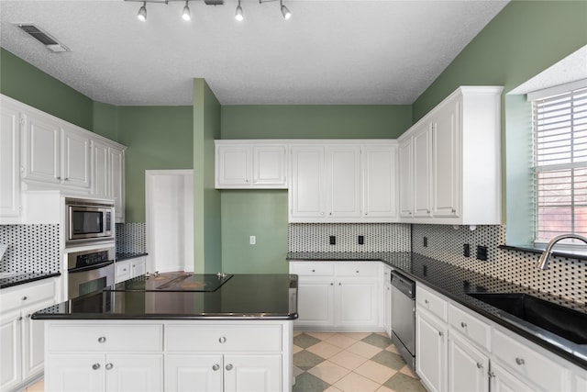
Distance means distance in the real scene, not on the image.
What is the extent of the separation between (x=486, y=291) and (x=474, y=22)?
204cm

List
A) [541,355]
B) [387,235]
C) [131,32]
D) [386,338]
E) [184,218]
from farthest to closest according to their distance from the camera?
1. [184,218]
2. [387,235]
3. [386,338]
4. [131,32]
5. [541,355]

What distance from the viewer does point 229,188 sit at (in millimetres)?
3832

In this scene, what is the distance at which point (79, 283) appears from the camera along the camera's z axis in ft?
9.37

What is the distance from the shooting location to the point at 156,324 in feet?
5.29

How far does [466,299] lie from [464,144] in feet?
3.66

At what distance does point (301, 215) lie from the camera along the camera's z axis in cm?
375

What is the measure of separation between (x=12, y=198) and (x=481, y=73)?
4.13 m

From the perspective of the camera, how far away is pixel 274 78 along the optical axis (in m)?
3.30

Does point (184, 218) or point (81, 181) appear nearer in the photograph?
point (81, 181)

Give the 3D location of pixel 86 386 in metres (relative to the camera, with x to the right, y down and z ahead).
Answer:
(-1.15, 1.05, 1.62)

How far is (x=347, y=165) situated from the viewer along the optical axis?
3.75 m

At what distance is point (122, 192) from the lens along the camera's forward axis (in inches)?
162

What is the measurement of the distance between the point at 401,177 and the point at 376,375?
2174 mm

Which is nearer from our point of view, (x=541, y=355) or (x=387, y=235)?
(x=541, y=355)

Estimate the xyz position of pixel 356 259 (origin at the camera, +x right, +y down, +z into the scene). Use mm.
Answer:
(751, 757, 3486)

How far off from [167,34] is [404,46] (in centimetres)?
210

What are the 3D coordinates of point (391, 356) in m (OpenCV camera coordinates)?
(0.98, 1.61, 2.93)

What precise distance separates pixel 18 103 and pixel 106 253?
165cm

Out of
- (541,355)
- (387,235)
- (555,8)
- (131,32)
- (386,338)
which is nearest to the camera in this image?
(541,355)

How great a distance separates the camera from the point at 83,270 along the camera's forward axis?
2904mm

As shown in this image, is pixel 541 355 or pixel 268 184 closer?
pixel 541 355

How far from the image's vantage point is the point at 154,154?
4.20 metres
